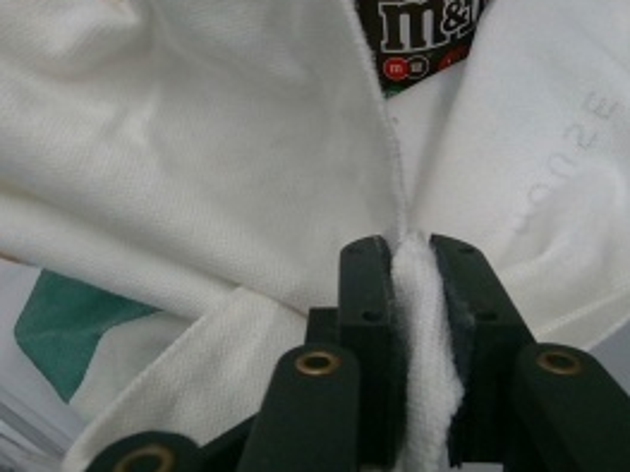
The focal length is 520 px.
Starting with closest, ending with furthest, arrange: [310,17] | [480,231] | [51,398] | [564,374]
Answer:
1. [564,374]
2. [310,17]
3. [480,231]
4. [51,398]

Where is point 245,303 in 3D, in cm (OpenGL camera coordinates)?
(-1.3, -1.3, -10.0)

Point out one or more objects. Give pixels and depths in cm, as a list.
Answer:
- tin [420,25]: 17.0 cm
- bag [204,144]: 10.7 cm

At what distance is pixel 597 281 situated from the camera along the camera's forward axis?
115 millimetres

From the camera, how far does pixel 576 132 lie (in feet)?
0.474

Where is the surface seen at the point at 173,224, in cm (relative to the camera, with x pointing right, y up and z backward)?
(-2.6, 0.2, -9.9)

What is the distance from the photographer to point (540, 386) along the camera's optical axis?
6.2cm

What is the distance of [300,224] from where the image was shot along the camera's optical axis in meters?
0.107

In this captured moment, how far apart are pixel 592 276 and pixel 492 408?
0.190ft

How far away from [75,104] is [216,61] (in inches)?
1.10

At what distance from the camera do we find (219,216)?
101 mm

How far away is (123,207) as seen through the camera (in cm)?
9.8

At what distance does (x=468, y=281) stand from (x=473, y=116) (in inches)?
3.19

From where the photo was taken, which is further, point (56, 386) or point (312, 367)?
point (56, 386)

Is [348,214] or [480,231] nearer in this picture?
[348,214]

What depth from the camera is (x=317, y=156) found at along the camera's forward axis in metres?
0.107

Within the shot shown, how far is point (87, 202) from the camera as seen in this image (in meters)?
0.099
